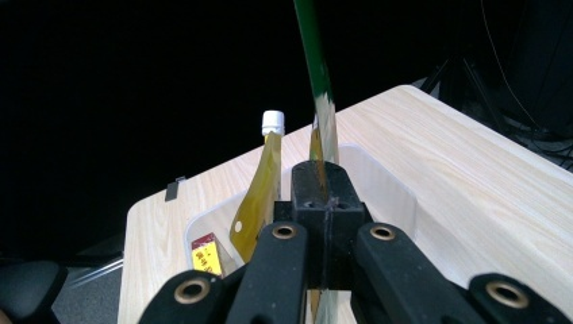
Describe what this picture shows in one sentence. A black gripper reaches over a pale bin on a light wooden table, with a long green item at its tip and a white-capped yellowish container and a small red and yellow packet in the bin.
Along the viewing direction, how far away is the bin at x=383, y=185 (inches)? Roughly is fine. Answer in a sentence. I'd estimate 14 inches.
How far back from the lens is pixel x=554, y=57 (inches)? Roughly is fine. Tell me briefly. Around 42 inches.
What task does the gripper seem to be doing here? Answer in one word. Picking
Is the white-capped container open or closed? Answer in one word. Closed
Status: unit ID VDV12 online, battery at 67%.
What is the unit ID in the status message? VDV12
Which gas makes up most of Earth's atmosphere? Nitrogen
Along the viewing direction, how far away is pixel x=139, y=290 (inches)? Roughly is fine. Tell me briefly. 16 inches or so.
Estimate the true distance between pixel x=554, y=57 and the bin at x=383, y=185. (Unit: inches) Roughly is fine. Tell me briefly. Roughly 47 inches in a straight line.
